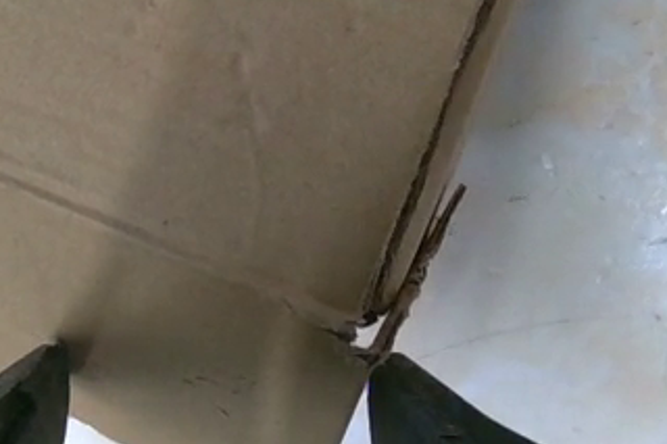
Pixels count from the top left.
L/R offset to the cardboard box at x=5, y=53 from the tips?
Answer: left by 0.030m
